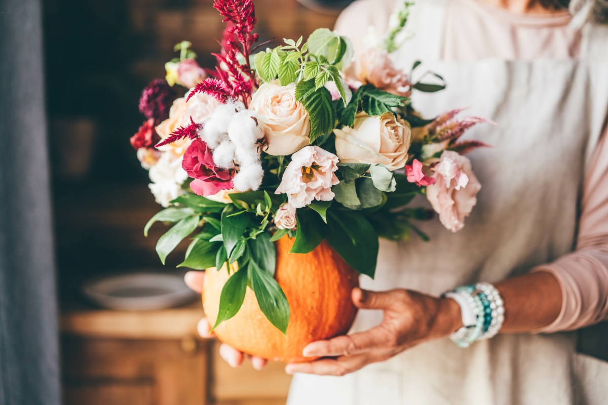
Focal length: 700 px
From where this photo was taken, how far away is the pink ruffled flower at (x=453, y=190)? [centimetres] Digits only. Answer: 68.8
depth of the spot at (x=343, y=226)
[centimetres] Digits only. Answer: 68.1
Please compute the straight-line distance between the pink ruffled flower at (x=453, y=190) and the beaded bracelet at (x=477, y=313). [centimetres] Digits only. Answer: 16.7
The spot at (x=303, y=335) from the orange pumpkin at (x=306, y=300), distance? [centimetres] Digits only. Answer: 3.8
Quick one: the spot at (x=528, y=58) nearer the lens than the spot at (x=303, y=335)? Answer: No
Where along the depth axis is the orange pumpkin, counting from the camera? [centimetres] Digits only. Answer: 68.7
